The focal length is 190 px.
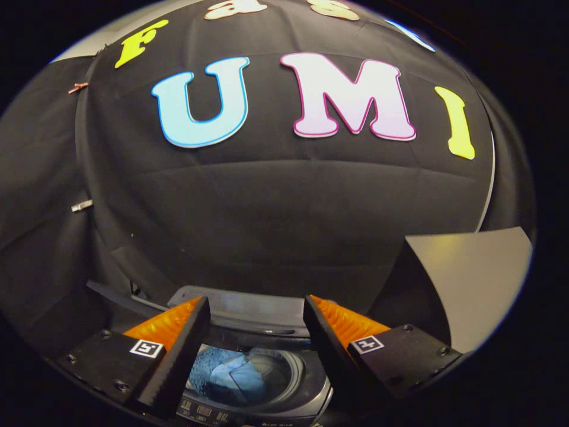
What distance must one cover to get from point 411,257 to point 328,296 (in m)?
0.605

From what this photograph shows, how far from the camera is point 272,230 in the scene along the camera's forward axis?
579mm

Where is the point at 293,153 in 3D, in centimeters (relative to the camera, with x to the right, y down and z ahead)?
(2.6, -17.7, 48.2)

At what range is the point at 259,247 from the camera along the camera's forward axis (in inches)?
24.05

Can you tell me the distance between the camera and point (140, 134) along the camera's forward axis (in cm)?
47.4

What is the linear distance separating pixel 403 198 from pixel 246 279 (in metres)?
0.625

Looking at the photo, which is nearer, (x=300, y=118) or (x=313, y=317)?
(x=313, y=317)

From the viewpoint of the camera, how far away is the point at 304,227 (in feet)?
1.853

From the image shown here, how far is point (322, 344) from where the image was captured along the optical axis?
0.091 meters

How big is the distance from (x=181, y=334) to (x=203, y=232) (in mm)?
576

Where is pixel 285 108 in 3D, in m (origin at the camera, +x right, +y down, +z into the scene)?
(0.012, -0.308, 0.432)

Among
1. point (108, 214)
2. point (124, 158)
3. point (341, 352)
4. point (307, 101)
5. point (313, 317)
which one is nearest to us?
point (341, 352)

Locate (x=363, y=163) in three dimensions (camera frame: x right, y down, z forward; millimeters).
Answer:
(212, -152, 472)

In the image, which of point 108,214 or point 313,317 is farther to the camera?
point 108,214

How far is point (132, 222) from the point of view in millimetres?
631

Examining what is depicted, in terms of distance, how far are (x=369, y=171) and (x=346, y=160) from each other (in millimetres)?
73

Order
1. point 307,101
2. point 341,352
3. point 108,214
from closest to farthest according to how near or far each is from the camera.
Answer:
point 341,352 < point 307,101 < point 108,214

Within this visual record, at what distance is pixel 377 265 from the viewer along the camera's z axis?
0.599 metres

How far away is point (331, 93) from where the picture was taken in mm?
401

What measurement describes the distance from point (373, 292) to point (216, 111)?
35.15 inches

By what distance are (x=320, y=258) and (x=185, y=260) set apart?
20.24 inches

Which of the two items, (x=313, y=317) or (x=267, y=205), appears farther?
(x=267, y=205)

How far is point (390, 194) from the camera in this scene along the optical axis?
496 millimetres
